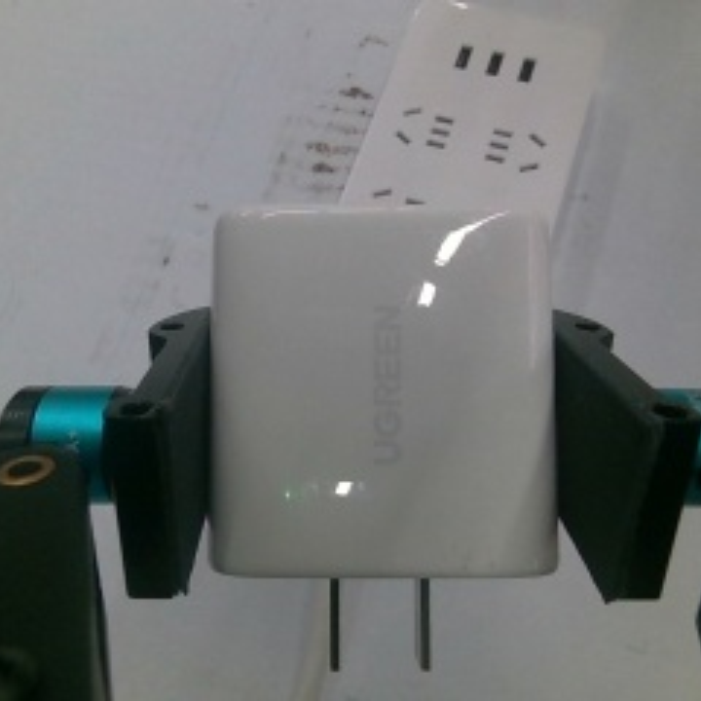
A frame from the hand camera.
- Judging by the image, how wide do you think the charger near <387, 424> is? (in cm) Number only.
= 5.0
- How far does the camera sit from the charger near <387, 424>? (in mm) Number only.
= 92
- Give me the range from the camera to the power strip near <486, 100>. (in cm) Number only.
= 27.1
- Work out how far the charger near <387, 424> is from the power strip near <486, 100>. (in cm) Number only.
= 22.4
